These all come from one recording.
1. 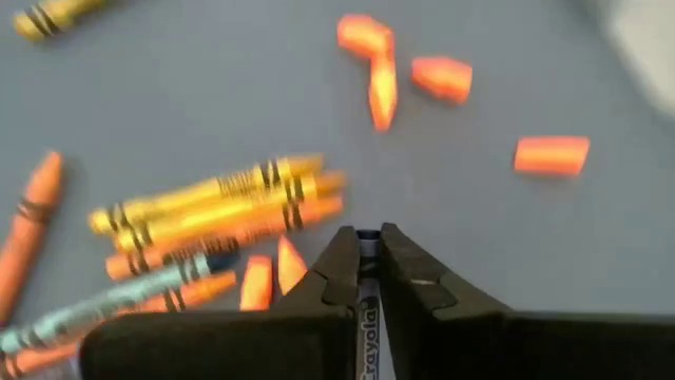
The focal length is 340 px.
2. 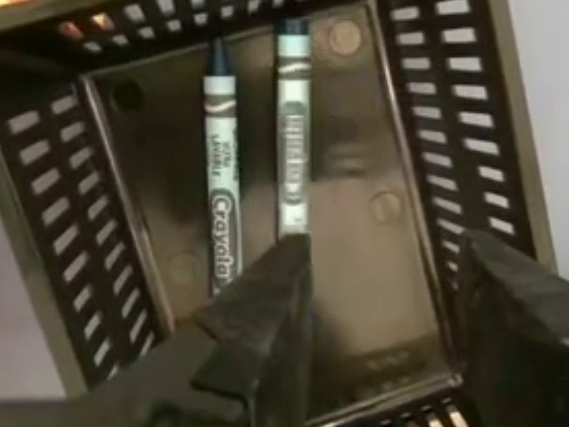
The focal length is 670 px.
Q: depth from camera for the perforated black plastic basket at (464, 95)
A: The depth is 16.1 cm.
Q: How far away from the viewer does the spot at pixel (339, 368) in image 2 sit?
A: The spot at pixel (339, 368) in image 2 sits about 21.2 cm away.
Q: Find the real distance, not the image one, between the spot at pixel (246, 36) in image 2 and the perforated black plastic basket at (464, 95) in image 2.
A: Best guess: 6.1 cm.
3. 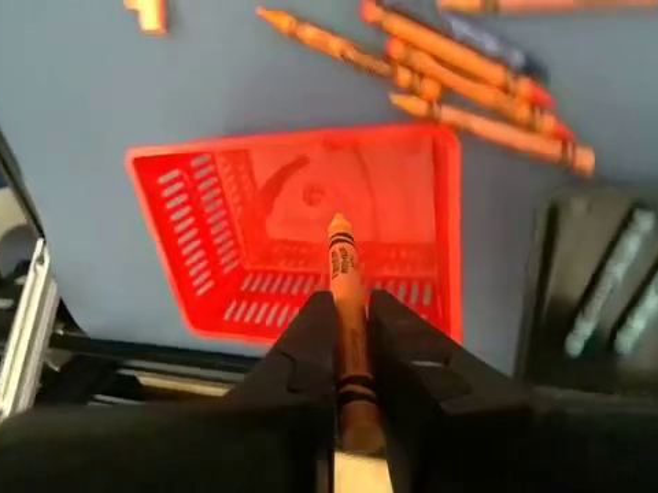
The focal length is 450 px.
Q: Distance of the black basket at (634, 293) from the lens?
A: The depth is 21.8 cm.
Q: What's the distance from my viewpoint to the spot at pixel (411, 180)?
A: Somewhere near 22.8 cm.
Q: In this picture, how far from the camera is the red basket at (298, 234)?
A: 26.6 cm or so.
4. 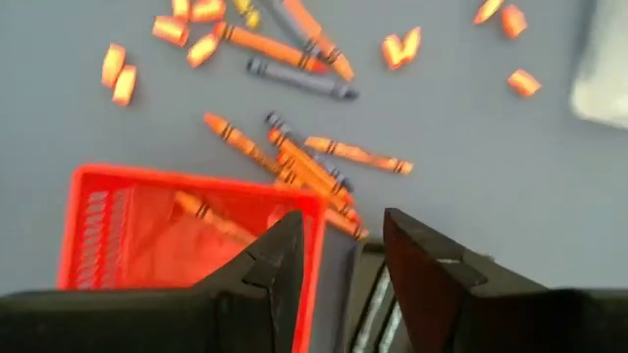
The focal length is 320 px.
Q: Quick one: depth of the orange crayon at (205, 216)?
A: Estimated at 24.4 cm.
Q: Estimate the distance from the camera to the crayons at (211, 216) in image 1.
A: Its depth is about 13.0 cm.
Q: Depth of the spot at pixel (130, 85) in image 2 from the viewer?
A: Around 18.1 cm.
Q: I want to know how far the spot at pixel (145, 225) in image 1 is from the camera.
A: It's about 13.0 cm away.
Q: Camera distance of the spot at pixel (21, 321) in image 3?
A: Its depth is about 33.7 cm.
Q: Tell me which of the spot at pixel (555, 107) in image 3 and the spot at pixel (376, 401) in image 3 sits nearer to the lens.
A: The spot at pixel (376, 401) in image 3 is closest.
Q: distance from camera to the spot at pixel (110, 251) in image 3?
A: Roughly 32.7 cm.
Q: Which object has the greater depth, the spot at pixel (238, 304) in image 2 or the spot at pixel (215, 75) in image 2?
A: The spot at pixel (215, 75) in image 2, it's more distant.
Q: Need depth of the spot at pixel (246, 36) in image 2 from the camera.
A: Estimated at 18.1 cm.
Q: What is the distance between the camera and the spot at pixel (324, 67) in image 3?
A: 21.4 cm, roughly.
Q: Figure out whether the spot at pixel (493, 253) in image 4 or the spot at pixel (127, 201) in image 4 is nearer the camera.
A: Going with the spot at pixel (127, 201) in image 4.
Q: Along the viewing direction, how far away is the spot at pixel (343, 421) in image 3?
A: It's 8.0 cm away.
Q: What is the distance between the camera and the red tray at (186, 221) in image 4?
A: Looks like 24.5 cm.
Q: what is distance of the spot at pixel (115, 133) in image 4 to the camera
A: The spot at pixel (115, 133) in image 4 sits about 23.4 cm away.
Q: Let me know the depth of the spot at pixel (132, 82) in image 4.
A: Estimated at 23.1 cm.
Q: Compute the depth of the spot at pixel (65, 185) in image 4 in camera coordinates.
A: Approximately 22.9 cm.
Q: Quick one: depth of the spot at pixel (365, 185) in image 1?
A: That's 14.0 cm.
